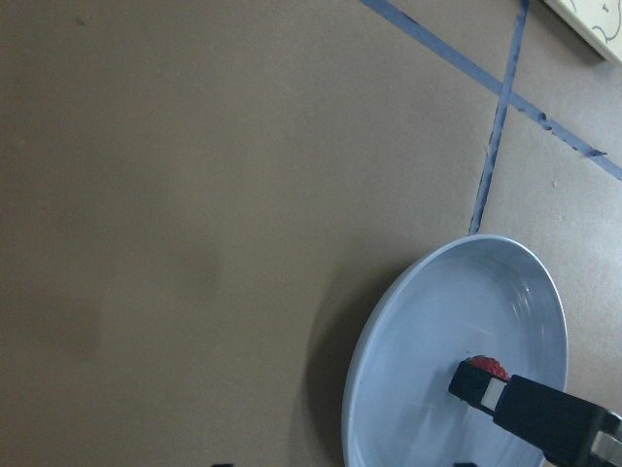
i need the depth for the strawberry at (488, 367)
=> Roughly 29cm.
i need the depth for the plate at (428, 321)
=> Roughly 28cm.
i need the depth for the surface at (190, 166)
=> Roughly 20cm.
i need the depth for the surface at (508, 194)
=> Roughly 32cm.
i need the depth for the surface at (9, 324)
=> Roughly 17cm.
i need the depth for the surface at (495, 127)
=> Roughly 31cm.
